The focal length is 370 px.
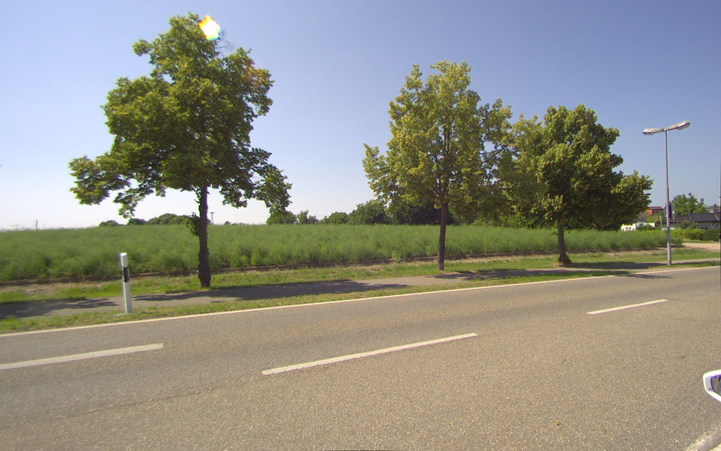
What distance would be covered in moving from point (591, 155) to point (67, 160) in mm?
21756

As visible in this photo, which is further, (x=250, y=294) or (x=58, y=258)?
(x=58, y=258)

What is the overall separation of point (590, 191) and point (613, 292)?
1369 cm

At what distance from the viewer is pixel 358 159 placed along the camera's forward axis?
16432mm

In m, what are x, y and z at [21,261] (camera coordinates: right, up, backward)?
(-14.59, -1.37, -15.77)

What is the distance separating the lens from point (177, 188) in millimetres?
9877

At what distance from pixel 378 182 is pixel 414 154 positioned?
1.89 metres

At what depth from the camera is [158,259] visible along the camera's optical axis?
17927mm

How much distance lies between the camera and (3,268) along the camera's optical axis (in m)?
15.5

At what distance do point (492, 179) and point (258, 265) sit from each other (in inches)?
483

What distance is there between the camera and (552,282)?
34.1 ft

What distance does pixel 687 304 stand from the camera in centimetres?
746

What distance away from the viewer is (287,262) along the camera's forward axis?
20671 mm

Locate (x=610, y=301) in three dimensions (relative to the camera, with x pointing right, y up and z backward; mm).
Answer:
(5230, -1491, -7841)

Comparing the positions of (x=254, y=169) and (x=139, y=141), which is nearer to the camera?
(x=139, y=141)

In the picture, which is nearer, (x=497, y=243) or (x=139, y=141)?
(x=139, y=141)

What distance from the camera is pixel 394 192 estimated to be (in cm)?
1631

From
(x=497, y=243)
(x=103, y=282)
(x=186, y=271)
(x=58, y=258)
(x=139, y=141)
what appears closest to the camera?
(x=139, y=141)

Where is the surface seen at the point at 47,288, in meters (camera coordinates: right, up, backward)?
(-12.19, -2.22, -14.26)

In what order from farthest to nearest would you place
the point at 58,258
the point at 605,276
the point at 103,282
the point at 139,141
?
1. the point at 58,258
2. the point at 103,282
3. the point at 605,276
4. the point at 139,141

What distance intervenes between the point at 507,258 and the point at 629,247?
17.3 metres

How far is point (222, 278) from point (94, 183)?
7.64 metres

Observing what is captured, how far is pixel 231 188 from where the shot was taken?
13.3 meters
